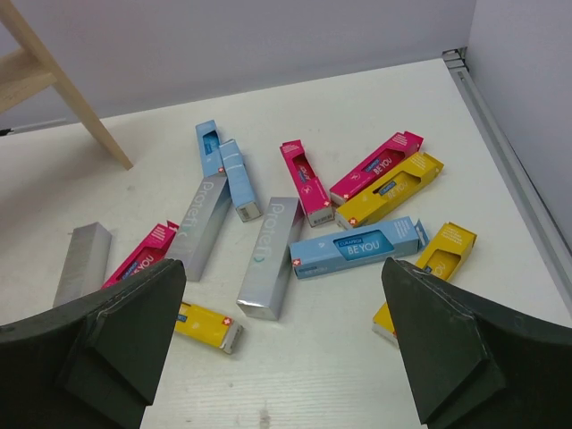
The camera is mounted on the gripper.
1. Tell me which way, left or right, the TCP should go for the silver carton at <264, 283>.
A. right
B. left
B. left
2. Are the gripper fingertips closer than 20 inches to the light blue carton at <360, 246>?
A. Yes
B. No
A. Yes
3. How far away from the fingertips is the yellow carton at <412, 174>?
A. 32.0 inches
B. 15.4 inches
B. 15.4 inches
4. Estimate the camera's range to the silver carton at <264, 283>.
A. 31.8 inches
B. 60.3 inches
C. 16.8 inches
C. 16.8 inches
